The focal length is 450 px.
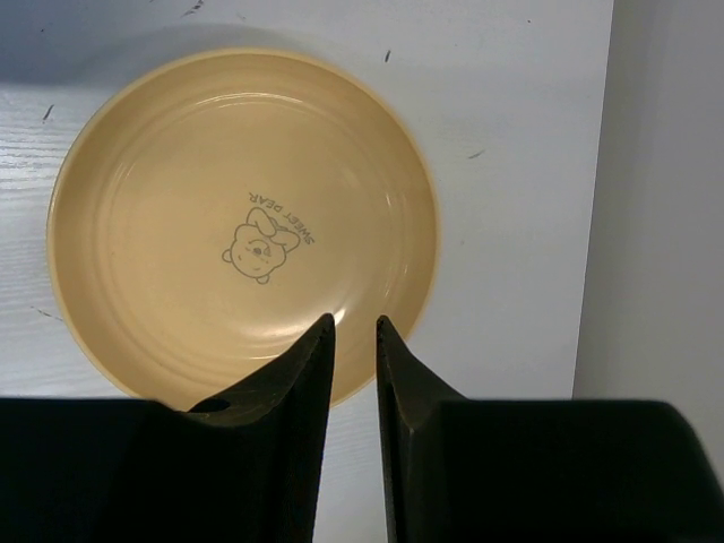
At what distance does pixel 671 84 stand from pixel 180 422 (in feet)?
1.234

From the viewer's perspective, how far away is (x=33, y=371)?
8.69 inches

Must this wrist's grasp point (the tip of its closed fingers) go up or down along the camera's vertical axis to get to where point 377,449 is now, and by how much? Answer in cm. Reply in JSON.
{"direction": "down", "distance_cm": 11.0}

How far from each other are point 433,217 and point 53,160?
0.197 metres

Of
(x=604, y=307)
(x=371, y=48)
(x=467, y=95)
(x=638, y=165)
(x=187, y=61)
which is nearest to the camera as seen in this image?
(x=187, y=61)

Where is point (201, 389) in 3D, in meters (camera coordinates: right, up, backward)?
(-0.095, -0.068, -0.247)

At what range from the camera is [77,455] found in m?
0.032

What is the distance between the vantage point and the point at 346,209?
10.41 inches

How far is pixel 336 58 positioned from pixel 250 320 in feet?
0.510

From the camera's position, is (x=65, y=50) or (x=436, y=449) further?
(x=65, y=50)

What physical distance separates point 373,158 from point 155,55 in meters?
0.122

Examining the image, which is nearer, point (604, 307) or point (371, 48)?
point (371, 48)

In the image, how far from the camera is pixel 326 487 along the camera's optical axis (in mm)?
306

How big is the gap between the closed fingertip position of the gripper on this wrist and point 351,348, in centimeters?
12.9

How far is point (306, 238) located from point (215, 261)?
0.170 feet

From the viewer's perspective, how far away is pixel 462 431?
33 mm

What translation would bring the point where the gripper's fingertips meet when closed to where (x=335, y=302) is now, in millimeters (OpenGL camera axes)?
(-17, -2, -124)

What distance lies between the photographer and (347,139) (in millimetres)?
254

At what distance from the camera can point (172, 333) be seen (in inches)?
9.45

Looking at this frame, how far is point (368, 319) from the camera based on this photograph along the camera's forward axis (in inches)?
10.93

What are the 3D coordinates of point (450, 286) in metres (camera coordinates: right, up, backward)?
(0.055, -0.013, -0.309)

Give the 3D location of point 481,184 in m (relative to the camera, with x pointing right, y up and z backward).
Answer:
(0.074, 0.056, -0.301)

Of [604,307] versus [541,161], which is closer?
[541,161]

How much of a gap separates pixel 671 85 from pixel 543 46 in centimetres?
9.6

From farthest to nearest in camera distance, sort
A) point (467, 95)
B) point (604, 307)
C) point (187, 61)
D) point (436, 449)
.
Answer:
point (604, 307) > point (467, 95) > point (187, 61) > point (436, 449)

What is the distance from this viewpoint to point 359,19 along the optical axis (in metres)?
0.245

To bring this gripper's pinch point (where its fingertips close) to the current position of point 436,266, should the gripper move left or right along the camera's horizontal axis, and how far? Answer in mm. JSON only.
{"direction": "right", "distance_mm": 45}
